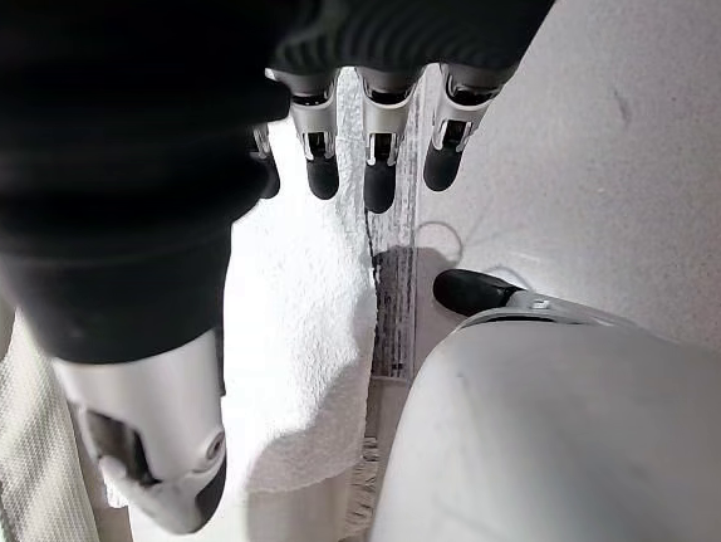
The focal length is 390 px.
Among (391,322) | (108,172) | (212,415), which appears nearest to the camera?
(108,172)

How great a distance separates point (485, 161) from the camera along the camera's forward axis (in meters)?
0.635

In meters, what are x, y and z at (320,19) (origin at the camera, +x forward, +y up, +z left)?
(0.066, 0.040, 0.006)

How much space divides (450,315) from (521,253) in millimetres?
143

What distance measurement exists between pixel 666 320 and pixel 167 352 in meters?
0.754

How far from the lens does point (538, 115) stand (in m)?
0.639

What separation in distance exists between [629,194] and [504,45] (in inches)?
26.69

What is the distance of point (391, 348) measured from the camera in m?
0.622

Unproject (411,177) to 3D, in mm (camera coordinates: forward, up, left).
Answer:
(632, 143, -77)

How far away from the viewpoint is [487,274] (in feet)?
2.057

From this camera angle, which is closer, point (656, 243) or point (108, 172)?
point (108, 172)

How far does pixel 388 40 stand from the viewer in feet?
0.242

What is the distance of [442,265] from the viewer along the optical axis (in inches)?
24.84

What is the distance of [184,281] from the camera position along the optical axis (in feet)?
0.199

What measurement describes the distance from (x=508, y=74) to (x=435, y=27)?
4.7 cm

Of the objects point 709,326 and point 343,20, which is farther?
point 709,326

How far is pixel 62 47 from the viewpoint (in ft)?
0.139

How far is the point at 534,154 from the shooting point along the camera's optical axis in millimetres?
639

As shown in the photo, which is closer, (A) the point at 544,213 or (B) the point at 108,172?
(B) the point at 108,172

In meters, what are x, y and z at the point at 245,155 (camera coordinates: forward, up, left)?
(0.064, 0.019, 0.019)

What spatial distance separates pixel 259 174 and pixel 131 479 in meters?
0.059

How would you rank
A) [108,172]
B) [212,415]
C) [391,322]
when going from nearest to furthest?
[108,172] → [212,415] → [391,322]
